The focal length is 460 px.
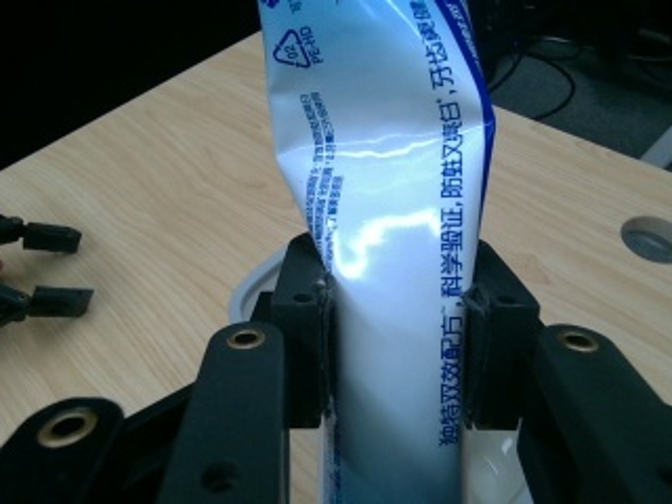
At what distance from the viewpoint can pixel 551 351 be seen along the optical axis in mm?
67

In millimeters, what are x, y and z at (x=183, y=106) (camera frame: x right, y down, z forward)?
(-175, -168, 529)

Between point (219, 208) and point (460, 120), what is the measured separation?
363 millimetres

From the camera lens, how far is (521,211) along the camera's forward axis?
380mm

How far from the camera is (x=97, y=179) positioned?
0.461 metres

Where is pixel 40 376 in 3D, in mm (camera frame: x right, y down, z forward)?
(-209, 89, 327)

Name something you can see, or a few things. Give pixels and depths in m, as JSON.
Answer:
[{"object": "tube", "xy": [397, 261], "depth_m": 0.077}]

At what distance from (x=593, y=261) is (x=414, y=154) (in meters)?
0.322

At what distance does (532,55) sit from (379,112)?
1.946m

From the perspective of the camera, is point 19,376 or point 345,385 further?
point 19,376

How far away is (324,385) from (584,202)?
372 mm

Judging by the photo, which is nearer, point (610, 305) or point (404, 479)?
point (404, 479)

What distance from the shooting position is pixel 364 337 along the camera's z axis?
7.9cm

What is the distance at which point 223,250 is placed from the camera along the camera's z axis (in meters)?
0.384

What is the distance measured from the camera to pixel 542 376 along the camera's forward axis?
2.57 inches

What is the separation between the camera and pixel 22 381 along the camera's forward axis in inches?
12.87

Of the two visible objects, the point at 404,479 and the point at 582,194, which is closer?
the point at 404,479

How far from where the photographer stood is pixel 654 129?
1.397 meters
